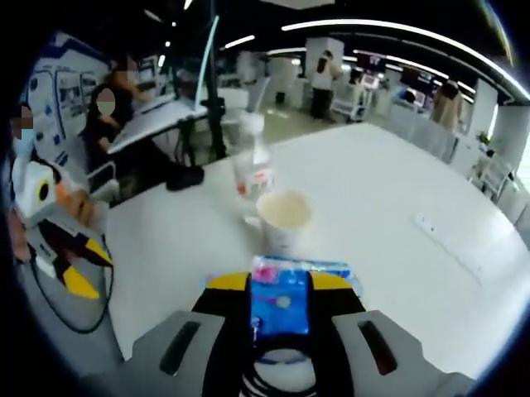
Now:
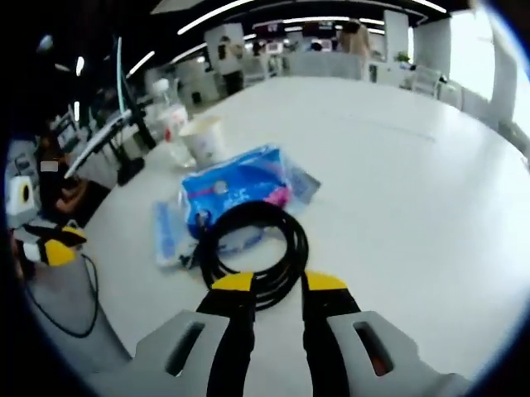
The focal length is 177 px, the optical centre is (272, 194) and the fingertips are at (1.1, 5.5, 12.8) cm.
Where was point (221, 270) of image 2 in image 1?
[255, 381]
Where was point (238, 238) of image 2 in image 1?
[280, 357]
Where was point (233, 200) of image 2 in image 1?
[291, 322]
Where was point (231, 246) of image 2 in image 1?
[271, 360]
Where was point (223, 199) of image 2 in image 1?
[281, 315]
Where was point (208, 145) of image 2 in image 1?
[286, 239]
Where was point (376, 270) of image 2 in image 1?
out of view
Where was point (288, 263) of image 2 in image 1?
[314, 391]
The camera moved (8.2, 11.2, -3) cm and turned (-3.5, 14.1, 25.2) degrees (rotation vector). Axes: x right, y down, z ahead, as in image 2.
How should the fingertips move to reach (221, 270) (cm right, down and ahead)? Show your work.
Same point in image 1: (255, 381)
Lens distortion: too large to triangulate
Depth by eye ≈ 15.4 cm
Right of the camera ≈ -4.9 cm
Down from the camera ≈ 7.3 cm
From the fingertips = (right, down, depth) − fingertips = (-4.9, 7.3, 15.4) − (1.1, 5.5, 12.8) = (-6.0, 1.8, 2.6) cm
Between the fingers? no
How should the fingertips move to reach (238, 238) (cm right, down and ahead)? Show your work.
Same point in image 1: (280, 357)
Lens distortion: too large to triangulate
Depth by eye ≈ 17.4 cm
Right of the camera ≈ -3.5 cm
Down from the camera ≈ 4.5 cm
From the fingertips = (right, down, depth) − fingertips = (-3.5, 4.5, 17.4) − (1.1, 5.5, 12.8) = (-4.6, -1.0, 4.6) cm
Between the fingers? no
